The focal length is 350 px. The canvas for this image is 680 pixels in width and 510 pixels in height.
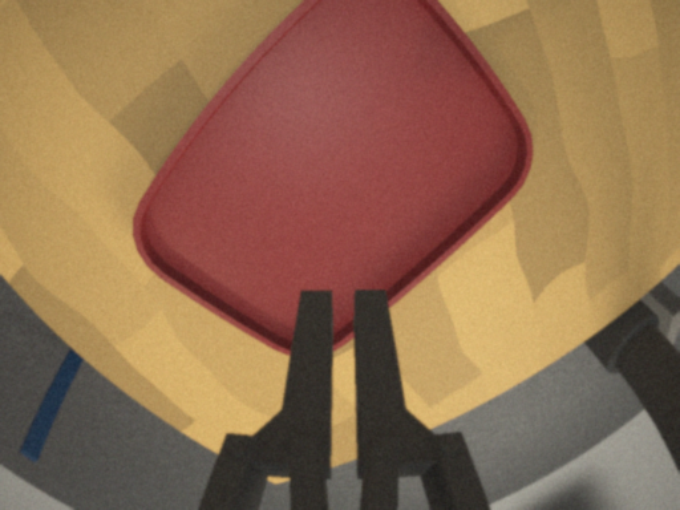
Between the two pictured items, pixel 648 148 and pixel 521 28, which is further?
pixel 648 148

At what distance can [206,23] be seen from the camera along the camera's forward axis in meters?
0.13

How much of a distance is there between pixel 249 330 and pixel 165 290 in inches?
2.30

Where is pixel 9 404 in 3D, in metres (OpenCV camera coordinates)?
(-2.171, 0.983, 1.367)

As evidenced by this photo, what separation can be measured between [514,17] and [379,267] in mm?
164

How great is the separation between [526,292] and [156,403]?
0.31 metres

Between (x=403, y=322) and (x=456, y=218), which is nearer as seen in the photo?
(x=456, y=218)

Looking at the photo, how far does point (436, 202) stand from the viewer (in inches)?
7.26

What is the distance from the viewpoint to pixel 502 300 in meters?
0.23

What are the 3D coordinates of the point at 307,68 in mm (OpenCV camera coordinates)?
(-15, -86, 142)

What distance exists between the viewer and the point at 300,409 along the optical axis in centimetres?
7.6

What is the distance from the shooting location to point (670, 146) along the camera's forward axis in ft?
0.61

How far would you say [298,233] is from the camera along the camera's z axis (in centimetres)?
18.3

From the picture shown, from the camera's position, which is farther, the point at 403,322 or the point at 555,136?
the point at 403,322

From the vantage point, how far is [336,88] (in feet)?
0.49

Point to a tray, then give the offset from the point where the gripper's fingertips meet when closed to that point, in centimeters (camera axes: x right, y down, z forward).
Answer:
(335, 166), offset (-0.3, -6.1, 5.8)

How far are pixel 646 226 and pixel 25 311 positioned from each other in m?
1.87

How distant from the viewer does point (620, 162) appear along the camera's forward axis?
0.617 feet
